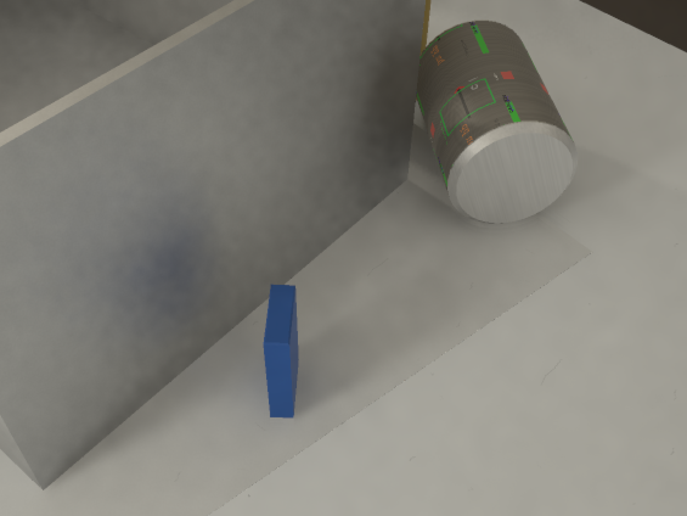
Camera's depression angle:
47 deg
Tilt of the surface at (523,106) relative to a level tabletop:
5 deg
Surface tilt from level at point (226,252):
90 deg
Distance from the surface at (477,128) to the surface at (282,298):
15.4 centimetres
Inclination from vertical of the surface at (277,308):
90 deg
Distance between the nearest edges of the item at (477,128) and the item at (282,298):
12.7 centimetres
